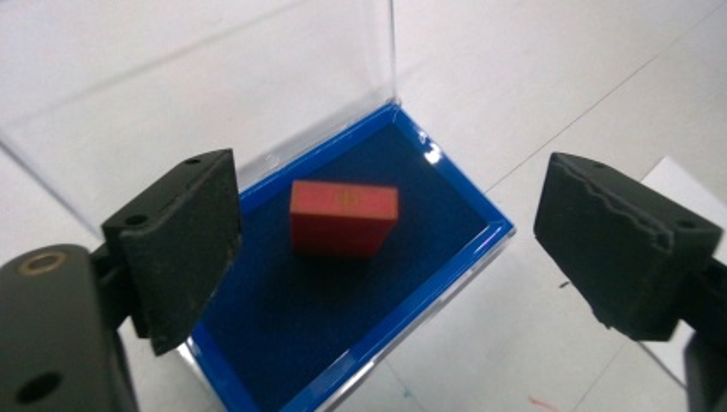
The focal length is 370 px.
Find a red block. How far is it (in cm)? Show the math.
Pixel: (343, 215)
Edge pixels: (291, 216), (394, 223)
Span in pixels = sqrt((394 - 291)**2 + (223 - 216)**2) = 103 px
True span ~ 3.2 cm
Distance = focal length * true span / span in pixels = 370 * 3.2 / 103 = 11.5 cm
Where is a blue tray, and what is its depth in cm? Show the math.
Pixel: (306, 315)
Edge pixels: (204, 373), (443, 154)
Span in pixels = sqrt((443 - 204)**2 + (373 - 154)**2) = 324 px
True span ~ 13.2 cm
Distance = focal length * true span / span in pixels = 370 * 13.2 / 324 = 15.1 cm
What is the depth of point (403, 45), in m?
0.224
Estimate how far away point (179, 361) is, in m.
0.138
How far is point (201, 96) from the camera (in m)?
0.188
